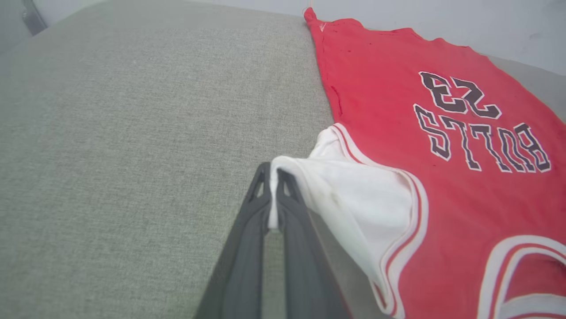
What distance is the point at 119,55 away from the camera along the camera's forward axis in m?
0.247

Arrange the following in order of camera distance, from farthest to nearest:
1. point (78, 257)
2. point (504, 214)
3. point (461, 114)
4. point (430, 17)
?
point (430, 17) > point (461, 114) > point (504, 214) > point (78, 257)

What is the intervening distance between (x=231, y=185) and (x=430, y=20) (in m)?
0.721

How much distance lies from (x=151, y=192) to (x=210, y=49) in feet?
0.639

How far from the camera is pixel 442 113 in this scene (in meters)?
0.246

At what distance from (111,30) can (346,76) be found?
32.4 cm

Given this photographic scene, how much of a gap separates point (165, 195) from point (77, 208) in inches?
2.40

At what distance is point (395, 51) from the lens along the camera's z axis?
332 mm

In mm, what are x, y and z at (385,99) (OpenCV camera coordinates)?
(119, -63, 248)

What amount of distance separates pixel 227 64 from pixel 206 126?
0.099 meters

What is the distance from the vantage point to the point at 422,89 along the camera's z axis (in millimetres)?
271

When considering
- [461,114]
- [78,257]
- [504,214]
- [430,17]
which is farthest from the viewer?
[430,17]

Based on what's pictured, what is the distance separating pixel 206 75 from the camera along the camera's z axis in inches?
9.33

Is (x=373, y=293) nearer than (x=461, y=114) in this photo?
Yes

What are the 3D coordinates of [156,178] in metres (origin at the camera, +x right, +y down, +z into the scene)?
(-0.097, 0.019, 0.165)

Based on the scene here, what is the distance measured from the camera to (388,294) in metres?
0.131

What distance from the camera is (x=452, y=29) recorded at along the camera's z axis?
0.589 meters

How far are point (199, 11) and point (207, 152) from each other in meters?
0.305

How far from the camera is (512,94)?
0.303 meters

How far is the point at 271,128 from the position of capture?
20.3 cm

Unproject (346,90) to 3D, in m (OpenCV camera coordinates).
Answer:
(0.074, -0.072, 0.246)

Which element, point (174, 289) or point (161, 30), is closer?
point (174, 289)

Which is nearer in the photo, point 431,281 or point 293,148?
point 431,281
